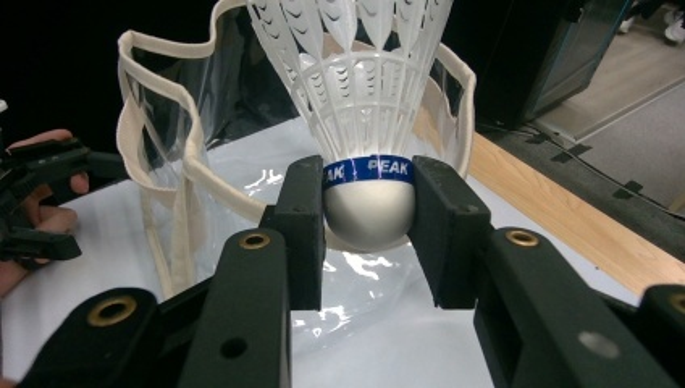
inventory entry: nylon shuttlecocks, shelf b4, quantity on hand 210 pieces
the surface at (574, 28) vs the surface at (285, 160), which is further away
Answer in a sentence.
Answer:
That's the surface at (574, 28).
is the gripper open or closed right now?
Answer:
closed on an object
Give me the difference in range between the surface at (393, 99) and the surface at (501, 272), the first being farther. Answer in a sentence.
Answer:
The surface at (393, 99) is farther by 3.4cm.
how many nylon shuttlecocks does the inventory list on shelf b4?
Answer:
the inventory lists 210 pieces on shelf b4.
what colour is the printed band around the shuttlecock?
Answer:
the band is blue.
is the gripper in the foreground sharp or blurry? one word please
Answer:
sharp
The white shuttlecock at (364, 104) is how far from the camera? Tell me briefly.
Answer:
Around 10.1cm.
